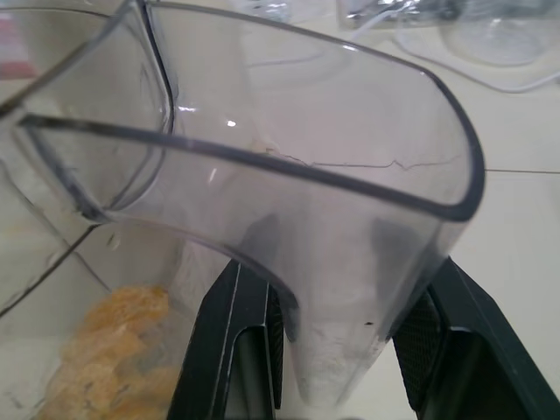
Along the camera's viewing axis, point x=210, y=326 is 61 millimeters out.
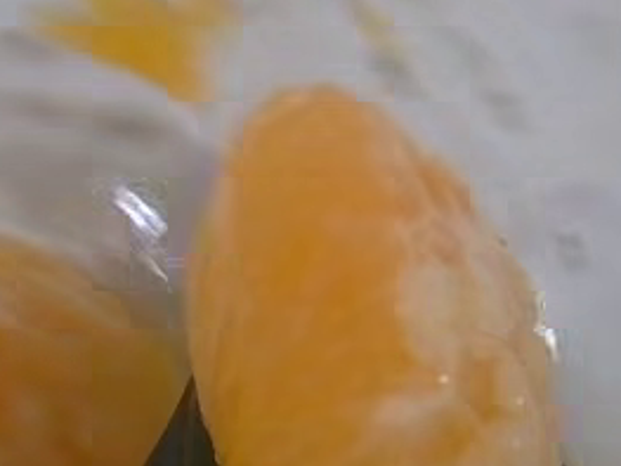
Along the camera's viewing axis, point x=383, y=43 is 121 millimeters out.
